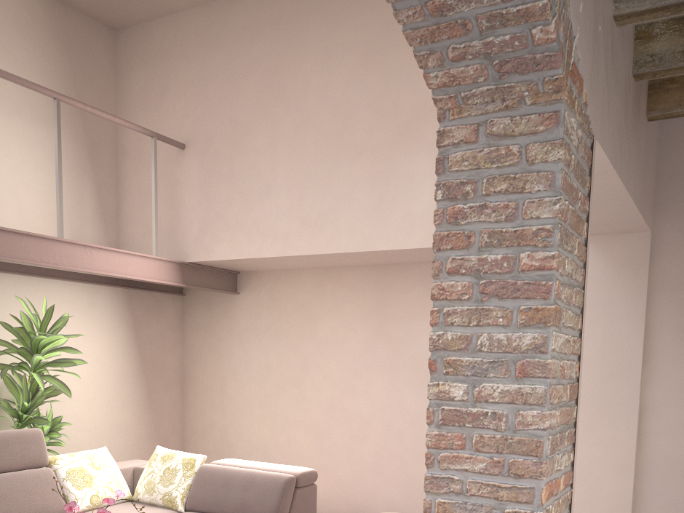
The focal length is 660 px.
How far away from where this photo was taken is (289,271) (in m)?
6.15

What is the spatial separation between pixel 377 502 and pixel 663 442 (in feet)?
8.24

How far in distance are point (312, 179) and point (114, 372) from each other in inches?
98.9

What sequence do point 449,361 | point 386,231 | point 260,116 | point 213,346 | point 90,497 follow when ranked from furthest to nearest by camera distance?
point 213,346
point 260,116
point 386,231
point 90,497
point 449,361

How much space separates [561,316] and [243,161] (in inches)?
159

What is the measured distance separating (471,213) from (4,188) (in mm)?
4479

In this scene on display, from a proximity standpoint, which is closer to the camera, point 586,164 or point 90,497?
point 586,164

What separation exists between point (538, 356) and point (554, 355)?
6cm

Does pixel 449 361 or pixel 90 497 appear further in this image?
pixel 90 497

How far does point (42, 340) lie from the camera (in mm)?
4624

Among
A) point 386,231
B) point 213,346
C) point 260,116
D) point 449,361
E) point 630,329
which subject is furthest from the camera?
point 213,346

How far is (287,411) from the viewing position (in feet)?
19.6

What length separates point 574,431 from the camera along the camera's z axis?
7.26ft

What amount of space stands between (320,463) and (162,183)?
2.78 metres

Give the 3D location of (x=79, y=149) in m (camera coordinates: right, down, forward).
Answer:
(-2.21, -0.85, 6.10)

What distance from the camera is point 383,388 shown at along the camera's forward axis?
550 centimetres

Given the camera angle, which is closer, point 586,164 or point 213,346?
point 586,164

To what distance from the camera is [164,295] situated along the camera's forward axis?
21.7 ft

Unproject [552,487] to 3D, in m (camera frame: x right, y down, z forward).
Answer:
(0.66, 0.71, 1.94)

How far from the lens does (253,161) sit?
5.62m

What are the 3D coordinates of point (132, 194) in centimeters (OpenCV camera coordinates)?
(-186, -51, 629)

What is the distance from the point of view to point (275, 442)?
5996mm

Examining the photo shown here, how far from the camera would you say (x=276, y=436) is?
236 inches
